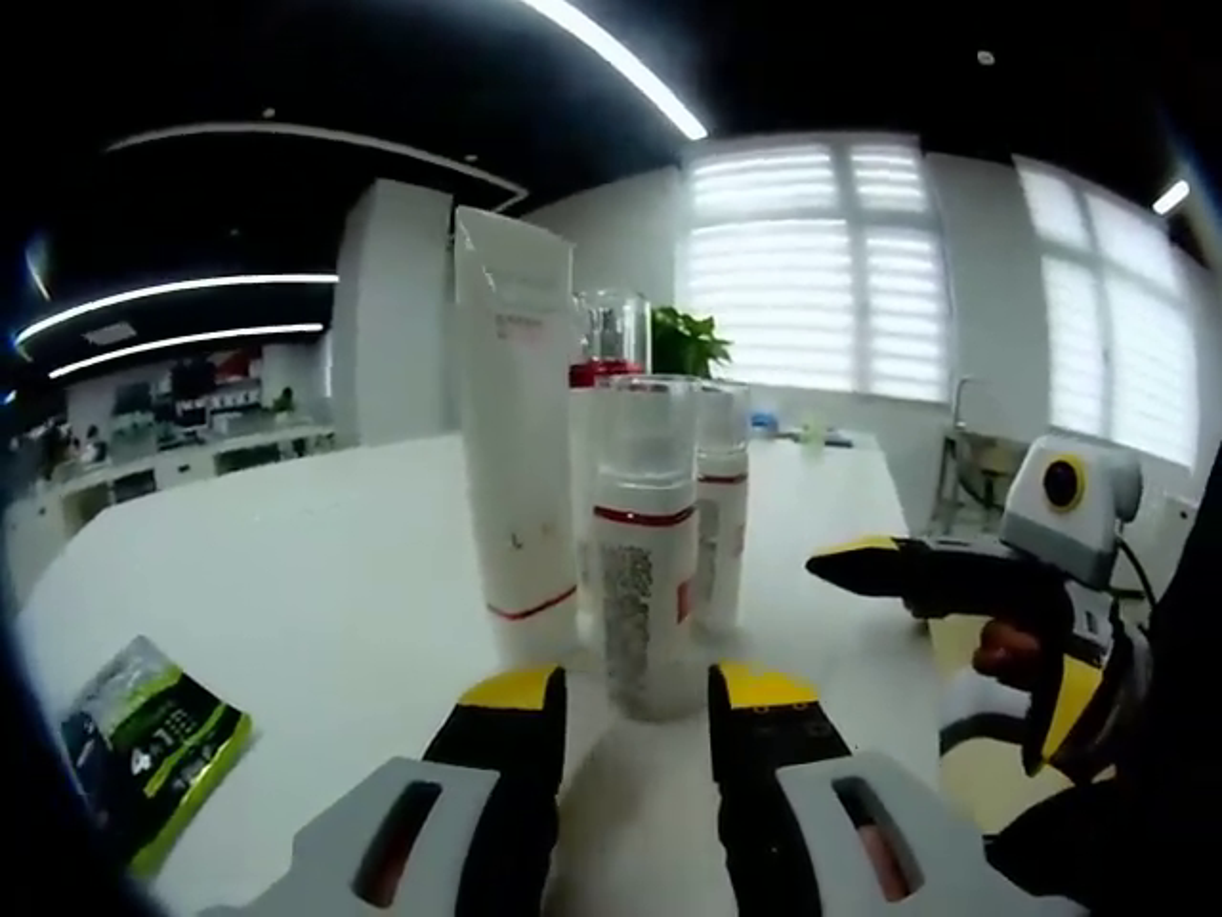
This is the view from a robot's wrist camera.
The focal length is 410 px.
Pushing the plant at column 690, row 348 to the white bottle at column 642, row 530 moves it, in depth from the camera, closer
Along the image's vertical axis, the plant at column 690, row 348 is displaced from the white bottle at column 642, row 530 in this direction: up.
